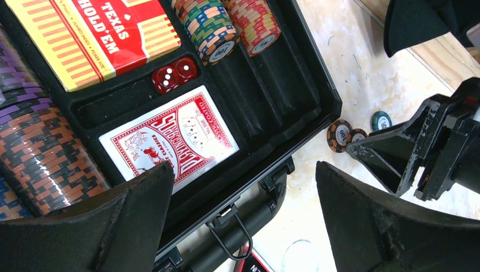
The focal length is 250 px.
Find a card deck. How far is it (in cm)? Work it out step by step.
Pixel: (175, 139)
Opposite edges: (120, 173), (221, 118)
Apparent size = √((221 - 120)² + (173 - 118)²) = 115 px
Real size ≈ 9.0 cm
Distance from the camera = focal length × real size / apparent size = 250 × 9.0 / 115 = 19.6 cm
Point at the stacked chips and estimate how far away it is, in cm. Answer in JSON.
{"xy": [218, 28], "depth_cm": 19.7}
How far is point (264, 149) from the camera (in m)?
0.216
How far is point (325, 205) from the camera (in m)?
0.131
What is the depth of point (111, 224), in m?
0.080
